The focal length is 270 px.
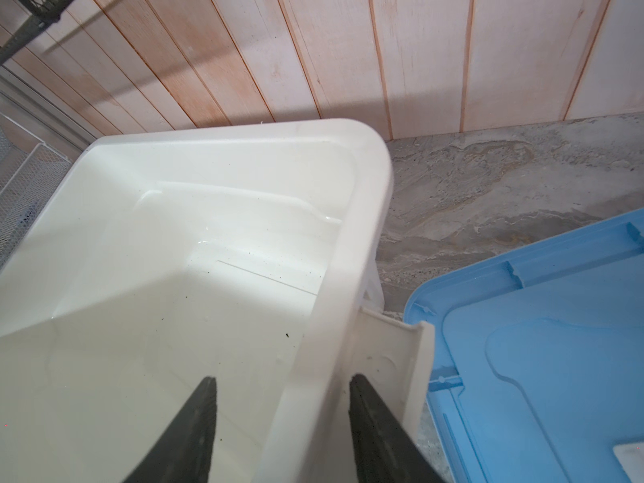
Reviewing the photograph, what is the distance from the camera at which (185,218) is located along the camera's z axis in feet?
1.075

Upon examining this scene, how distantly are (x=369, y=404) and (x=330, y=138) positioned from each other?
9.9 cm

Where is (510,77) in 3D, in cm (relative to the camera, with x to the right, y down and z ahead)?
(15.8, -13.2, 25.5)

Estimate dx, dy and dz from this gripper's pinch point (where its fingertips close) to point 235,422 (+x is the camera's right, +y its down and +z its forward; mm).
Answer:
(-69, 115, 160)

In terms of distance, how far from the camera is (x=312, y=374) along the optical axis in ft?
0.279

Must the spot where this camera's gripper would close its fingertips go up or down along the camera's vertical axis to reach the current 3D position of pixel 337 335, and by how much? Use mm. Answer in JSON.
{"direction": "up", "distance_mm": 21}

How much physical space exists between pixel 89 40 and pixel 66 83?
132mm

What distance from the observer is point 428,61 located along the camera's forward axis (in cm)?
25.6

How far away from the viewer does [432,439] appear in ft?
0.685

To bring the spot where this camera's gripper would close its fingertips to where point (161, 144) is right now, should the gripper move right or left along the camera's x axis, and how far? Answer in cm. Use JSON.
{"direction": "left", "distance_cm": 11.2}

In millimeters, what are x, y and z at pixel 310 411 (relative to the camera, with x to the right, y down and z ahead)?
(-4, 47, 81)

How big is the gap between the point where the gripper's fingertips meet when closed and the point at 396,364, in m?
0.040

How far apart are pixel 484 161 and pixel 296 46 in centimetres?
21.3

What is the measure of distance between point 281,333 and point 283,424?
199 millimetres

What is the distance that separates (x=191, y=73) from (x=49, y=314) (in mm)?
301

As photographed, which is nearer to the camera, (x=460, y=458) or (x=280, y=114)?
(x=460, y=458)

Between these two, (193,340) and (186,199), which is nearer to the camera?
(186,199)

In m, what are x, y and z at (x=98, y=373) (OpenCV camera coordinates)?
(-0.245, 0.137, 0.266)

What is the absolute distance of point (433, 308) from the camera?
0.782 ft

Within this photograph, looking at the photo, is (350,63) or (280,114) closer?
(350,63)

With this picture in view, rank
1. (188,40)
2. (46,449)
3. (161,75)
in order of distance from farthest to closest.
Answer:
(161,75) > (188,40) > (46,449)

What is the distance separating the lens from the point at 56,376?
23.1cm

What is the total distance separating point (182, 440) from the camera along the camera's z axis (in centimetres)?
6.2

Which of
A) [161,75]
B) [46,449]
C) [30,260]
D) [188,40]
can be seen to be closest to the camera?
[46,449]

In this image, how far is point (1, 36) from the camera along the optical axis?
0.301m

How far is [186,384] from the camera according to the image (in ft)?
0.940

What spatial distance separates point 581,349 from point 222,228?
311 millimetres
